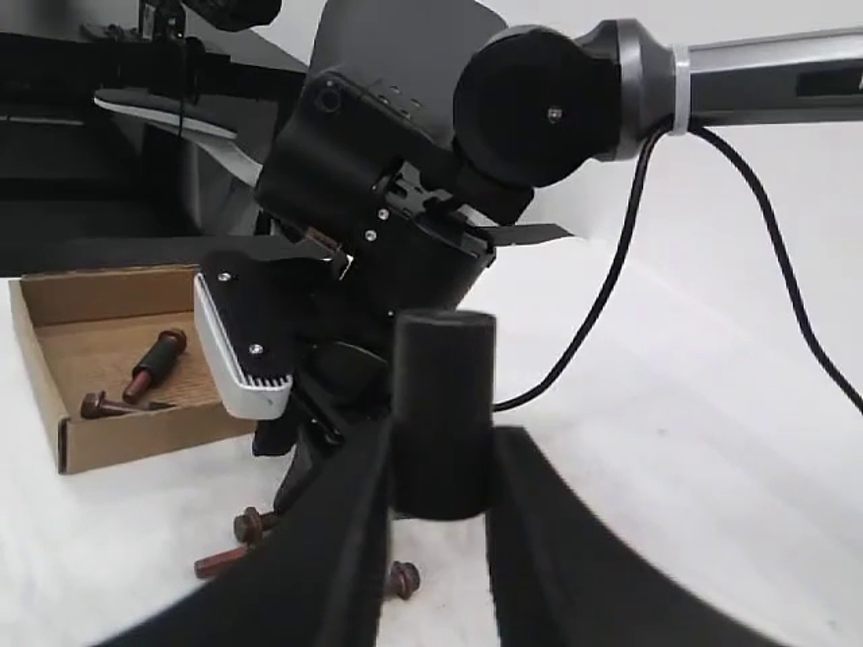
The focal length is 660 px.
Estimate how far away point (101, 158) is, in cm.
229.3
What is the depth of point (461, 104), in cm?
27.6
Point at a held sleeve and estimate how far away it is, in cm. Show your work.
Position in the image: (442, 379)
Edges: (439, 519), (444, 311)
Span in pixels = sqrt((444 - 439)^2 + (519 - 311)^2) = 208 px
Real span: about 3.5 cm
Distance = focal length * real span / span in pixels = 660 * 3.5 / 208 = 11.1 cm
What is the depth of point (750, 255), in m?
0.831
